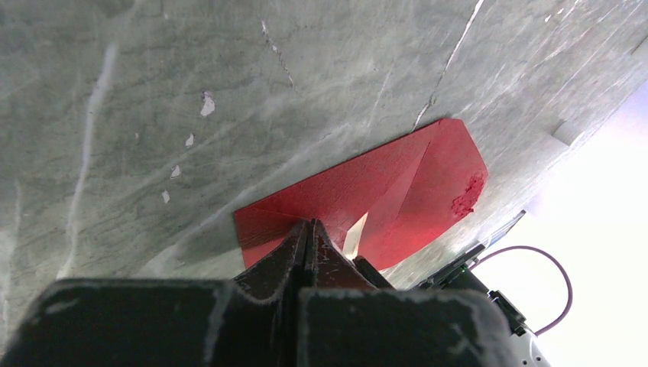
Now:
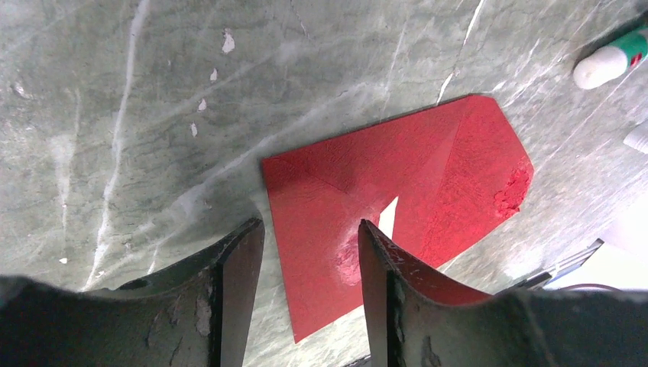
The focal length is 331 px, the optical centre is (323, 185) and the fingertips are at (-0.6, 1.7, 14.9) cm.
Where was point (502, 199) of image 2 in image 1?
[459, 203]
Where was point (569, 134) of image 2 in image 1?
[515, 136]
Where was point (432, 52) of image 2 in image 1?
[413, 86]
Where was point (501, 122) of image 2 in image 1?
[464, 138]
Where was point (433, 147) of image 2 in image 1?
[403, 168]
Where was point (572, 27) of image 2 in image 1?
[532, 50]
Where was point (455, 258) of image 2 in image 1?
[412, 254]
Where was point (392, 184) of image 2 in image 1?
[361, 206]
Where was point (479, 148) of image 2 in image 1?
[443, 163]
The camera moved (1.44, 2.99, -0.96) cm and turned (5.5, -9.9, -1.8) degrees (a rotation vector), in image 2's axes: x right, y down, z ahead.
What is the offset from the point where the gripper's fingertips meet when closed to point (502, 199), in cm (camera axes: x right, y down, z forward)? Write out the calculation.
In image 1: (459, 203)
Lens distortion: small
Without the rotation = (459, 203) rotated by (-5.5, 9.9, 1.8) degrees = (533, 244)
Parallax in y = 244 − 199 = 45 px
Pixels from centre = 244 − 185 = 59 px
Depth = (focal length × move down − pixels from centre × move ahead) / parallax = (331 × 2.99 − 59 × (-0.96)) / 45 = (989.69 − (-56.64)) / 45 = 1046.33 / 45 = 23.3 cm
Right of the camera = (x − centre x) × depth / focal length = (502 − 323) × 23.3 / 331 = 12.6 cm
Down from the camera = (y − centre y) × depth / focal length = (199 − 185) × 23.3 / 331 = 1.0 cm
Offset = (right, down, depth) − fingertips = (12.6, 1.0, 23.3) − (-0.6, 1.7, 14.9) = (13.2, -0.7, 8.4) cm
If I closed now, would that point be between the fingertips? no
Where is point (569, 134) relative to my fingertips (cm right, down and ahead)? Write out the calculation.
In image 1: (515, 136)
Lens distortion: small
Without the rotation = (515, 136) rotated by (-5.5, 9.9, 1.8) degrees = (600, 172)
Parallax in y = 172 − 134 = 38 px
Pixels from centre = 172 − 185 = -13 px
Depth = (focal length × move down − pixels from centre × move ahead) / parallax = (331 × 2.99 − (-13) × (-0.96)) / 38 = (989.69 − 12.48) / 38 = 977.21 / 38 = 25.7 cm
Right of the camera ≈ 19.4 cm
Down from the camera ≈ -4.0 cm
Offset = (right, down, depth) − fingertips = (19.4, -4.0, 25.7) − (-0.6, 1.7, 14.9) = (20.0, -5.7, 10.8) cm
If I closed now, would that point be between the fingertips? no
